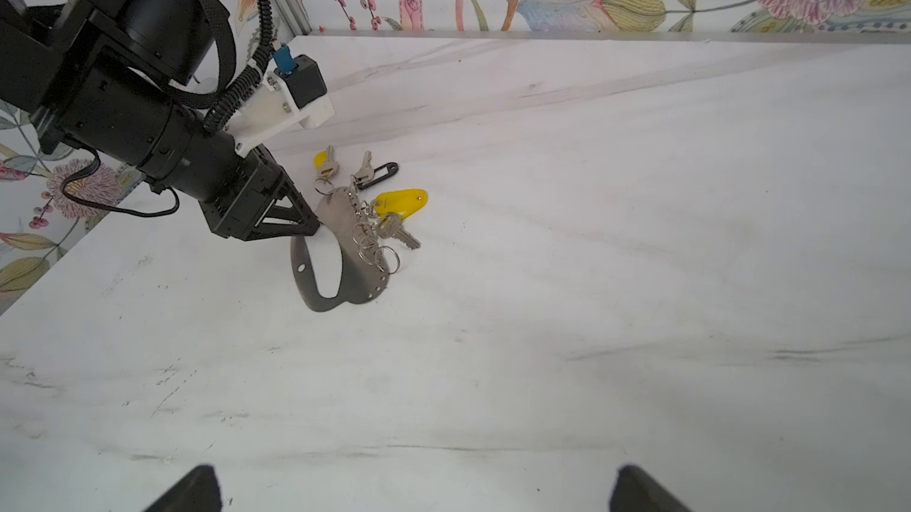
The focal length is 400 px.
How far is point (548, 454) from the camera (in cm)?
22.8
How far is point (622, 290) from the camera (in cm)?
26.6
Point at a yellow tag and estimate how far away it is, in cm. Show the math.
Position in the image: (405, 202)
Opposite edges: (374, 208), (426, 202)
Apparent size = sqrt((426 - 374)**2 + (208 - 202)**2) = 52 px
Real size ~ 5.2 cm
Depth = focal length * real size / apparent size = 400 * 5.2 / 52 = 40.0 cm
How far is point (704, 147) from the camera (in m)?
0.31
